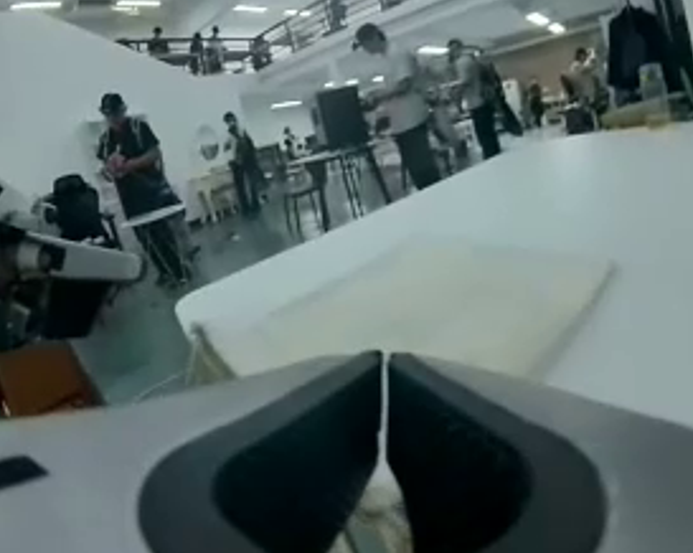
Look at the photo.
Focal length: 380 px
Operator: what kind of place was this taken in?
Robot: a big indoor workspace with white walls
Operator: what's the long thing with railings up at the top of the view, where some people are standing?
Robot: an upper-floor walkway or balcony
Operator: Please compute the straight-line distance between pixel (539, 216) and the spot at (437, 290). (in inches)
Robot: approximately 10.3 in
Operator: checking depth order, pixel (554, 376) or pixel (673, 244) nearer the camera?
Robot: pixel (554, 376)
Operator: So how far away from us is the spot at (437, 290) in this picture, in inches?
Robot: approximately 17.8 in
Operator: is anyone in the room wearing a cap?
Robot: yes, the person standing on the left has a dark cap on.
